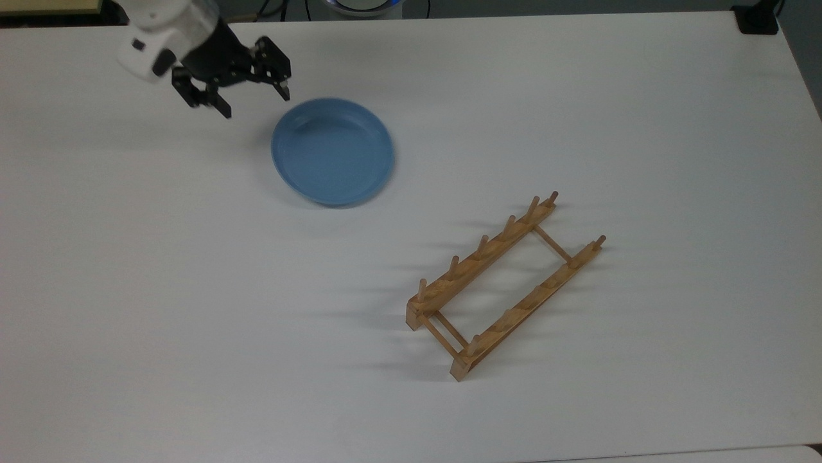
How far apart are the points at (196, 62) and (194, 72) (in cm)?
2.5
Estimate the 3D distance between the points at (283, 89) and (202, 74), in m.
0.12
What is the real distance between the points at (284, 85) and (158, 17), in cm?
21.0
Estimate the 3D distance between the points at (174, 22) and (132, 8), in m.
0.04
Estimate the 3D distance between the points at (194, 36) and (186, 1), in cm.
4.0
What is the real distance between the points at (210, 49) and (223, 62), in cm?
2.5
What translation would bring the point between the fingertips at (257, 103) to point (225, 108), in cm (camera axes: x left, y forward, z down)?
4.4, -0.6, 0.8
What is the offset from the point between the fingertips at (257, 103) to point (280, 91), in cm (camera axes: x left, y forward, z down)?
-4.1, -3.1, -1.0
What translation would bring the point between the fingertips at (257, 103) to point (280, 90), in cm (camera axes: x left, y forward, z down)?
-4.2, -3.5, -1.1
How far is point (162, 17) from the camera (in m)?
0.62
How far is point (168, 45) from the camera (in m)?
0.64
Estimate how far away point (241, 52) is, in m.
0.73
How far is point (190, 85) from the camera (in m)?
0.78
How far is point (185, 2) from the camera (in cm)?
62.5
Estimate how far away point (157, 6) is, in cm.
60.7
